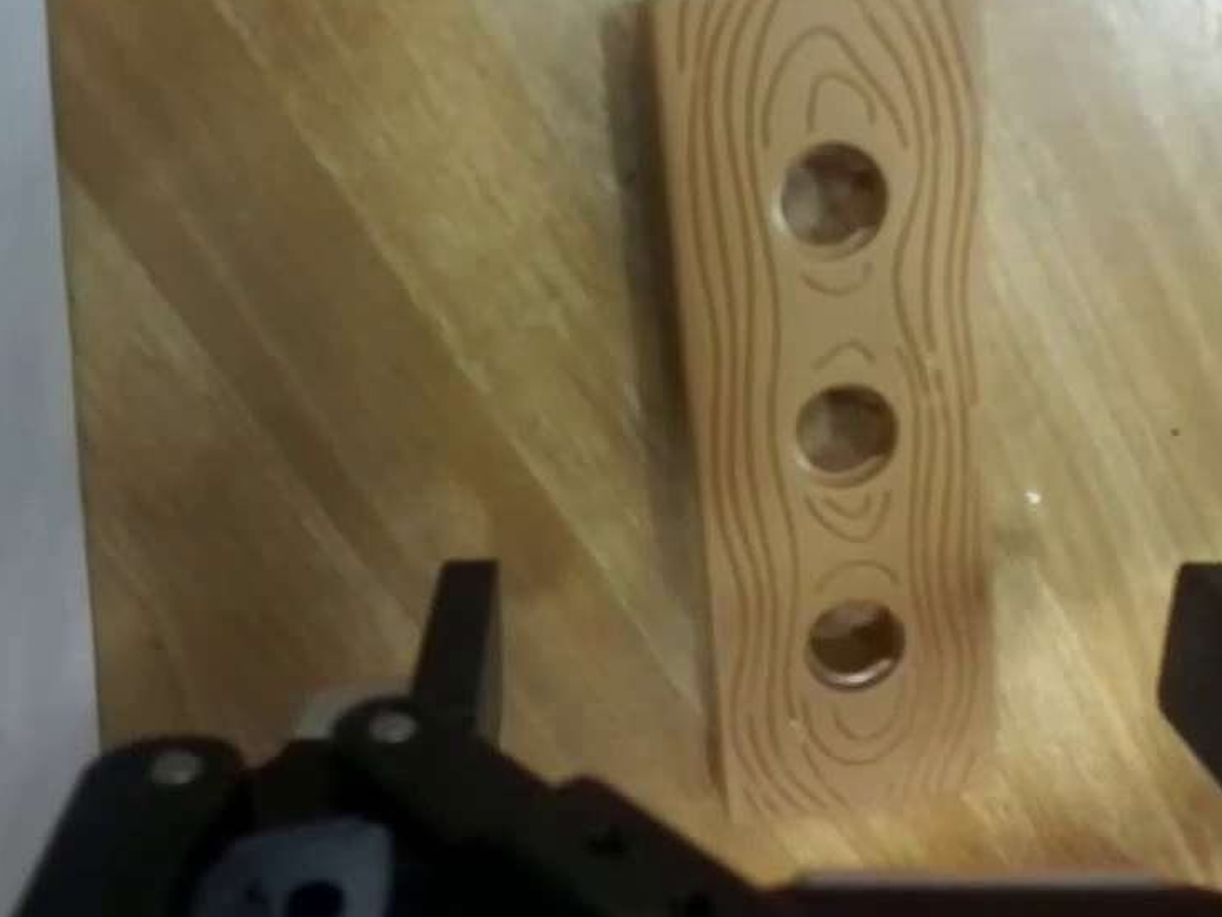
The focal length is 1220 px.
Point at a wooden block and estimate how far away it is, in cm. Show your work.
Location: (838, 333)
Endpoints: (689, 408), (975, 383)
Apparent size = √((975 − 689)² + (408 − 383)²) = 287 px
True size ≈ 3.6 cm
Depth = focal length × true size / apparent size = 1220 × 3.6 / 287 = 15.3 cm
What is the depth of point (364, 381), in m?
0.16
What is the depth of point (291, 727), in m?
0.18
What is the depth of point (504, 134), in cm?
15.2
